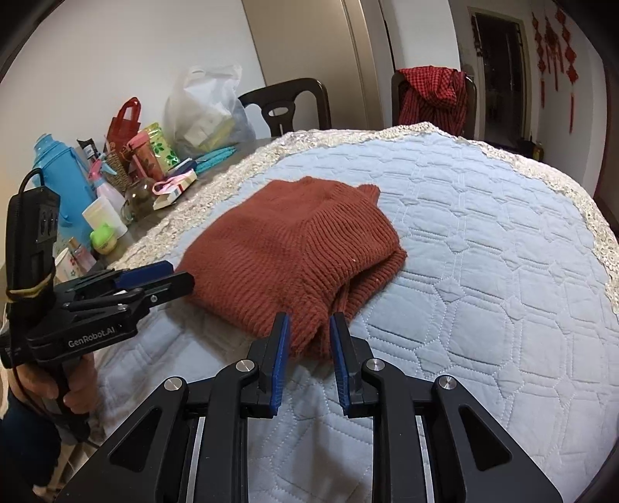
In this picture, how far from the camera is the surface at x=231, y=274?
168 mm
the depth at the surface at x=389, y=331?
154 mm
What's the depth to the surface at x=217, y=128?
694 mm
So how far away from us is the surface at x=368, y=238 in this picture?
179 mm
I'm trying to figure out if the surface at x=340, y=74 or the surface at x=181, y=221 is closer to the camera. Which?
the surface at x=181, y=221
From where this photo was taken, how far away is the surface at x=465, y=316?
145 mm
